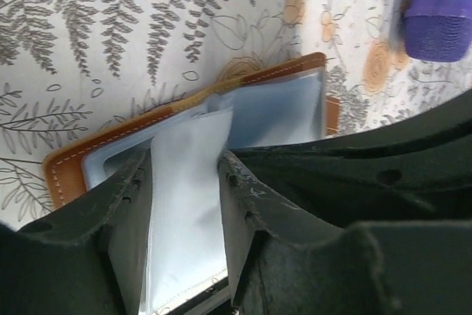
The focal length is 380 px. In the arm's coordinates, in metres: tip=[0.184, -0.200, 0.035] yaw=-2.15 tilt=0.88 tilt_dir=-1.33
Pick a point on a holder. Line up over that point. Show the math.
Holder: at (66, 168)
Where the gripper would land: (163, 148)
Error right in the image ≈ -0.039 m
Error up in the image ≈ -0.001 m
Image right, in the arm's axes = (cos(yaw), sin(yaw)) = (cos(-2.15), sin(-2.15)) = (-0.547, -0.837)
Image up, in the arm's axes = (-sin(yaw), cos(yaw)) = (0.837, -0.547)
Move = error right · image right + error up · image up = -0.039 · (-0.547, -0.837) + (-0.001) · (0.837, -0.547) = (0.020, 0.033) m
Target = tip + move = (0.184, -0.200) + (0.020, 0.033) = (0.204, -0.167) m
Length of the move = √(0.020² + 0.033²) = 0.039 m
Lined up before moving (within 0.02 m)? 0.039 ≥ 0.02, so no
